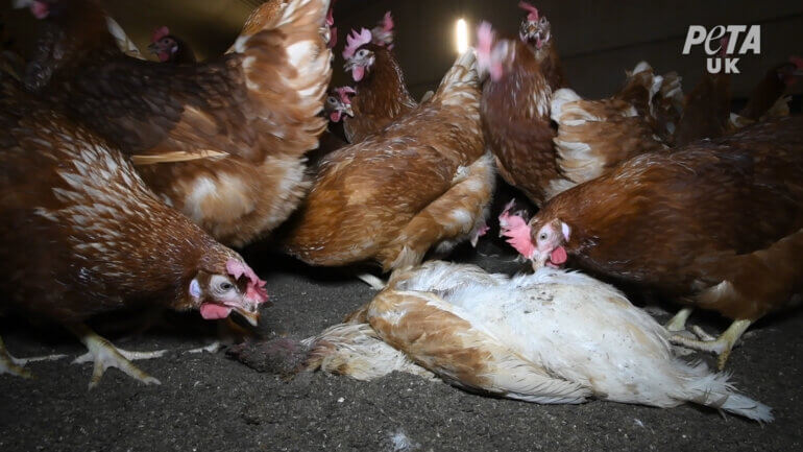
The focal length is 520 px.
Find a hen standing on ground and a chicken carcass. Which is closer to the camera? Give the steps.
Hen standing on ground: at (402, 185), depth ≈ 57.8 cm
Chicken carcass: at (518, 340), depth ≈ 37.8 cm
Depths: 37.8 < 57.8
Closer to the camera: chicken carcass
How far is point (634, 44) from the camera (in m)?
0.866
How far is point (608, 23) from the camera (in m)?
0.866
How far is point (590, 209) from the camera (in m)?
0.465
